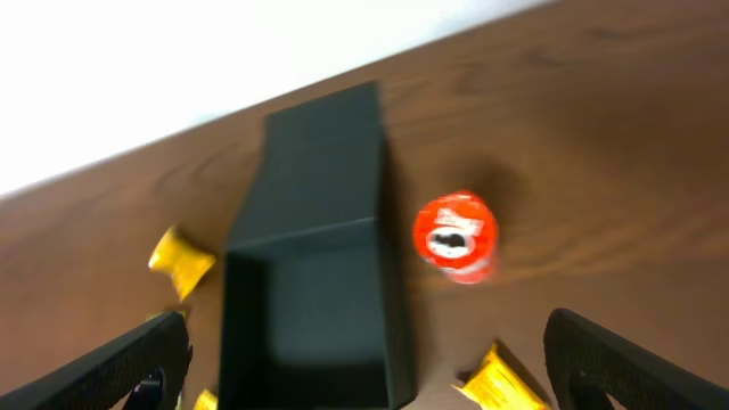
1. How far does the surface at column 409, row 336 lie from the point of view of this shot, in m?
0.406 m
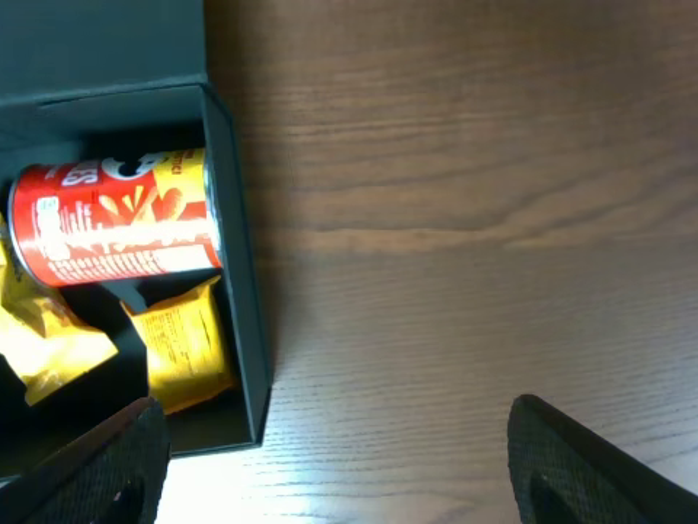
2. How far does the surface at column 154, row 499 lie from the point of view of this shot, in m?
0.090 m
